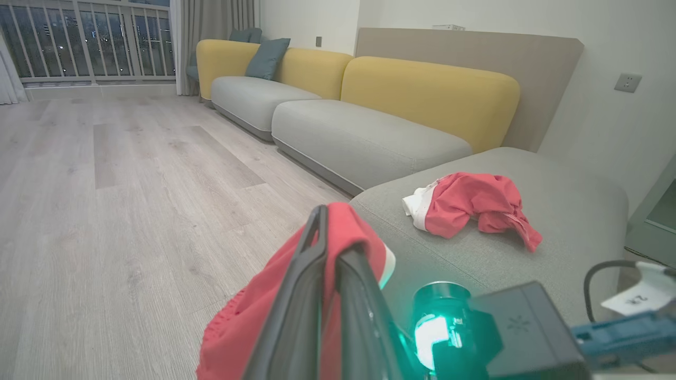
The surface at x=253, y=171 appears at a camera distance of 157 cm.
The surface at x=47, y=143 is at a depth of 161 cm.
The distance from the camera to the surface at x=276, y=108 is 181 cm.
